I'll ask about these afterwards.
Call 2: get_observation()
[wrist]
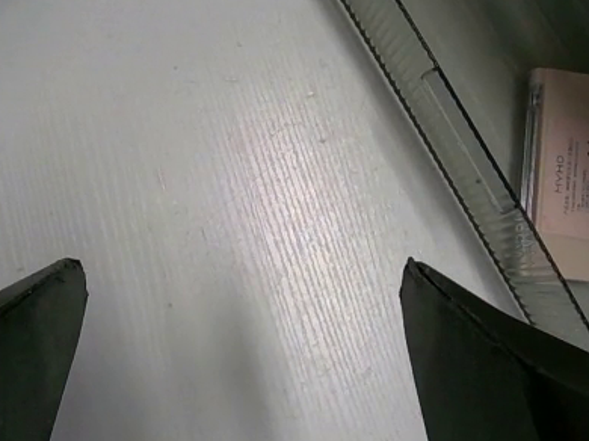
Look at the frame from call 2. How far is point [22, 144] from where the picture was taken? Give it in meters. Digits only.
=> 0.280
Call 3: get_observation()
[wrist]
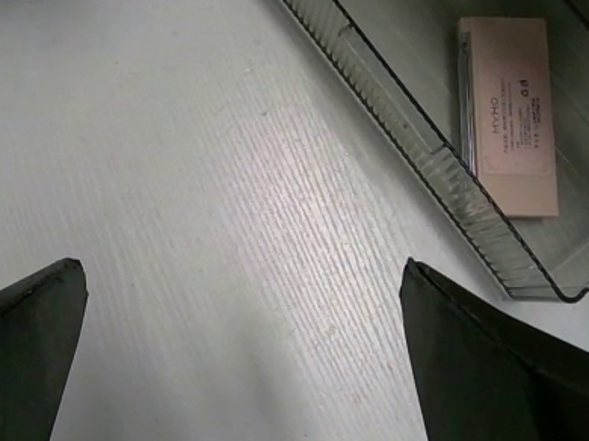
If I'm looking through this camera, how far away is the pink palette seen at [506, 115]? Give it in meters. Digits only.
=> 0.303
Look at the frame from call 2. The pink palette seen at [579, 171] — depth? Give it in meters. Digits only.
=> 0.300
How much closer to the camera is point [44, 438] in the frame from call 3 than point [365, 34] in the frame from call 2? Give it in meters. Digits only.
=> 0.182
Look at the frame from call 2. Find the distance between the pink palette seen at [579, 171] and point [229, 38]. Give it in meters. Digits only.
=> 0.188
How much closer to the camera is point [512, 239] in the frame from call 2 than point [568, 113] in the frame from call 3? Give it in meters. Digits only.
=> 0.048
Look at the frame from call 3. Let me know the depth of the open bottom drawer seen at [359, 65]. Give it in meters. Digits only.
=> 0.289
